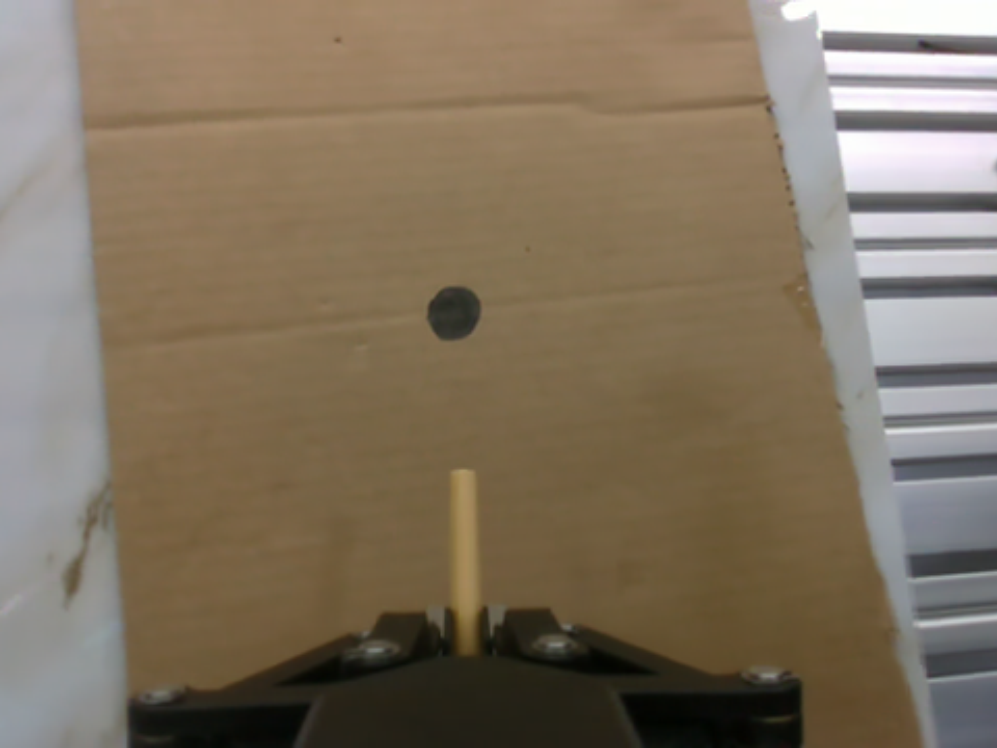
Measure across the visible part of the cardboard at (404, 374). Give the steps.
True size: about 28.9 cm
Endpoints: (106, 374), (829, 374)
Apparent size = 829 - 106 = 723 px
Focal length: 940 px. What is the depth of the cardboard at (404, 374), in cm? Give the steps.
Depth = focal length * true size / apparent size = 940 * 28.9 / 723 = 37.6 cm
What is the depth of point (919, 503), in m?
0.399
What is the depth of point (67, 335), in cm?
35.2
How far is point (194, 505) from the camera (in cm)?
34.3
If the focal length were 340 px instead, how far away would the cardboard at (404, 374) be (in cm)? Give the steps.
Depth = focal length * true size / apparent size = 340 * 28.9 / 723 = 13.6 cm
